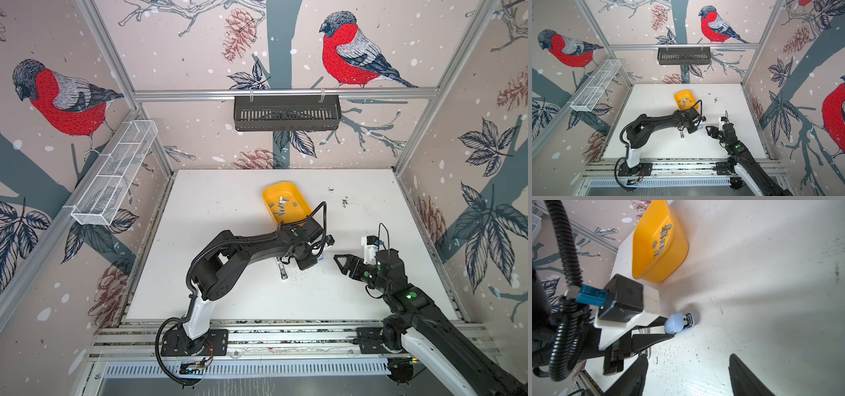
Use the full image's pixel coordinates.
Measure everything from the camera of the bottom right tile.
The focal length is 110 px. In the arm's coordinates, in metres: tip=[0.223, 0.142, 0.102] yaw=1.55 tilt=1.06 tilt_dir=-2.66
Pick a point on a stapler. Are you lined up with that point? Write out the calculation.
Stapler: pixel (676, 323)
Spot straight below the gripper: (728, 353)
Gap right in the picture ≈ -0.059 m
Gap up in the picture ≈ 0.042 m
Picture right, in the arm's axes = (cos(yaw), sin(yaw)) = (cos(1.55), sin(1.55)) = (0.021, 1.000)
Picture up, in the arm's axes = (-sin(yaw), cos(yaw)) = (-1.000, 0.021)
Move = gap right · picture right + gap up · picture up = -0.059 · (0.021, 1.000) + 0.042 · (-1.000, 0.021) = (-0.043, -0.058) m
Target = tip + move = (0.223, 0.142) + (-0.043, -0.058) = (0.180, 0.084) m
Length of the move = √((-0.043)² + (-0.058)²) = 0.072 m
Lined up (within 0.02 m)? 0.072 ≥ 0.02, so no
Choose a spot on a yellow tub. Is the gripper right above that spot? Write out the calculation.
Yellow tub: pixel (664, 271)
Spot straight below the gripper: (728, 353)
Gap right in the picture ≈ -0.117 m
Gap up in the picture ≈ 0.167 m
Picture right, in the arm's axes = (cos(yaw), sin(yaw)) = (cos(1.55), sin(1.55)) = (0.021, 1.000)
Picture up, in the arm's axes = (-sin(yaw), cos(yaw)) = (-1.000, 0.021)
Move = gap right · picture right + gap up · picture up = -0.117 · (0.021, 1.000) + 0.167 · (-1.000, 0.021) = (-0.169, -0.113) m
Target = tip + move = (0.223, 0.142) + (-0.169, -0.113) = (0.054, 0.029) m
Length of the move = √((-0.169)² + (-0.113)²) = 0.203 m
Lined up (within 0.02 m)? 0.203 ≥ 0.02, so no
